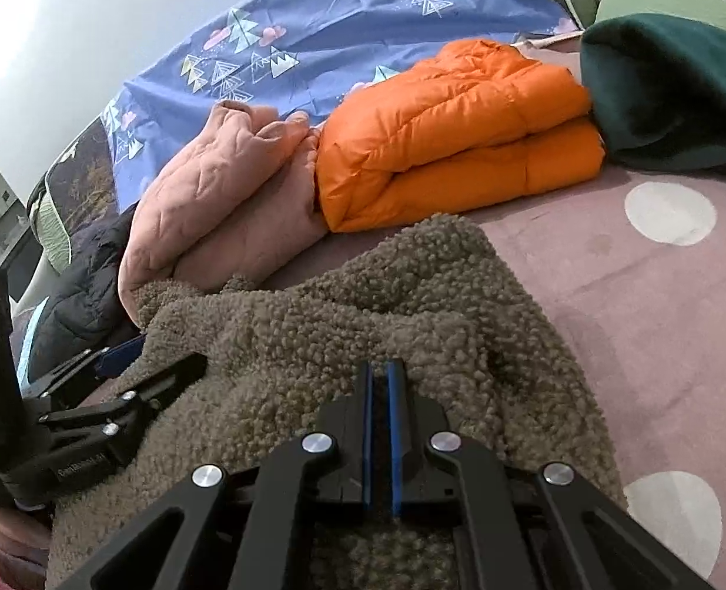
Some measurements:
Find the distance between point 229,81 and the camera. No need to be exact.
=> 86 cm
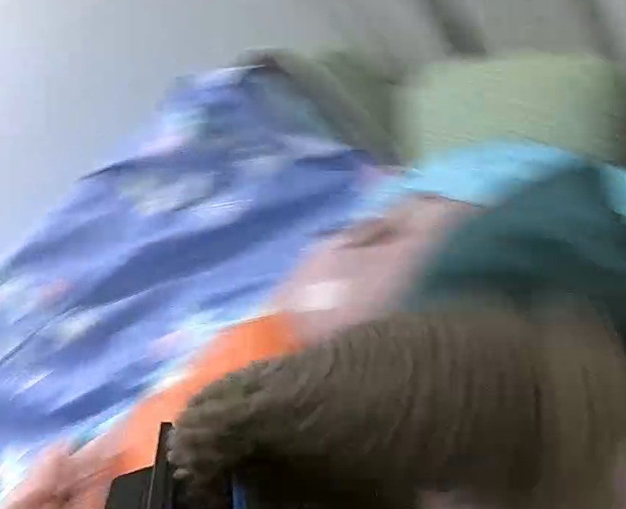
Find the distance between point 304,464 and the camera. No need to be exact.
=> 9 cm
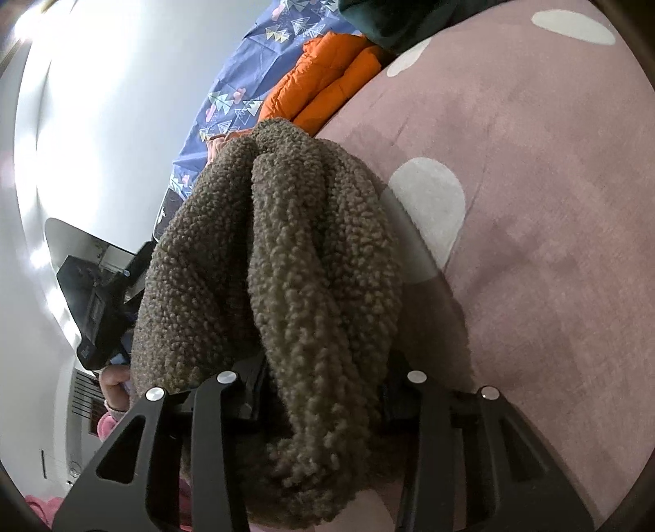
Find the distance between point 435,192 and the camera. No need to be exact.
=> 12 cm
